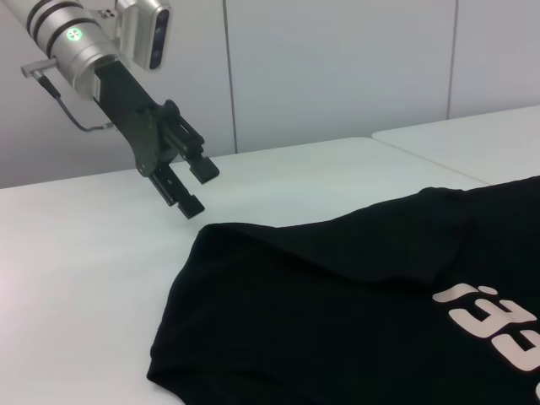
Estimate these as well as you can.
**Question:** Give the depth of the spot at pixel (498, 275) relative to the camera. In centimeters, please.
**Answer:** 41.5 cm.

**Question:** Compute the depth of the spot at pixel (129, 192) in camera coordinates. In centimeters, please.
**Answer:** 65.9 cm.

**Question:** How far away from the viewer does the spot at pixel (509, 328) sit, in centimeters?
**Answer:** 34.8 cm.

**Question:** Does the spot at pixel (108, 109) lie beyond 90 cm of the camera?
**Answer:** Nope.

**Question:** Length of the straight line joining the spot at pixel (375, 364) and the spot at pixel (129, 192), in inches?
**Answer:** 17.2 in.

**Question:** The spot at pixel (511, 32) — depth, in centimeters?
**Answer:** 94.4 cm.

